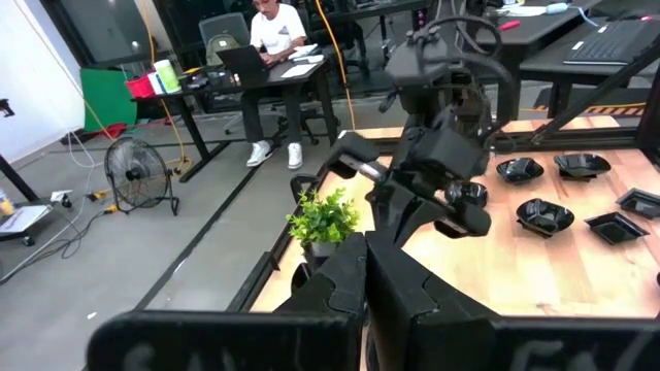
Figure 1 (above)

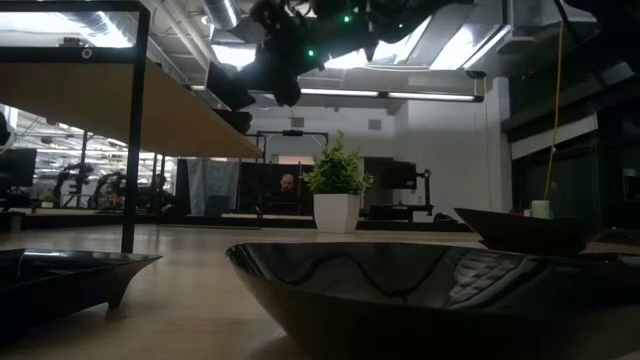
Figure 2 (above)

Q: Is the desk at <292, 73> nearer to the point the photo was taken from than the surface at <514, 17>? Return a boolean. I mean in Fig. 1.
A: False
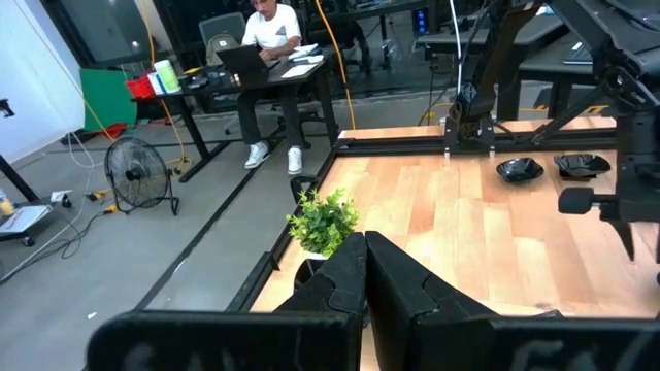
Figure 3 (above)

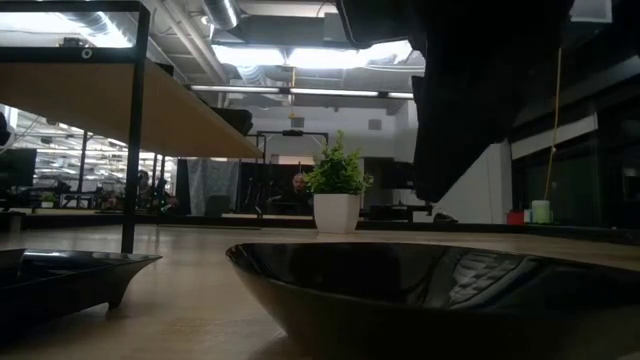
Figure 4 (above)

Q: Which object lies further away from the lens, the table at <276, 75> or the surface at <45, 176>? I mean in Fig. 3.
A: surface at <45, 176>
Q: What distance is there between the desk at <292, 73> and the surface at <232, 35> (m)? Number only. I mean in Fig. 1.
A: 1.45
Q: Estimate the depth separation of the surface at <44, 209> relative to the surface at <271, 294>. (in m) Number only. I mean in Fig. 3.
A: 1.70
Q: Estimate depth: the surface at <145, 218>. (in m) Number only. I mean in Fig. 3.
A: 2.20
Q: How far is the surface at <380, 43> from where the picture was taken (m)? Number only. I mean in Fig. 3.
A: 3.49
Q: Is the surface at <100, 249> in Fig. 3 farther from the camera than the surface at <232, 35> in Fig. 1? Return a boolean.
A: False
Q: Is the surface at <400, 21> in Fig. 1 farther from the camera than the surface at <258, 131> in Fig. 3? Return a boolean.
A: True
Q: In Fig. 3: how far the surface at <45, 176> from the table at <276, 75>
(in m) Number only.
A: 2.63
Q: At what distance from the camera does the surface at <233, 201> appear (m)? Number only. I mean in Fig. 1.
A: 2.29
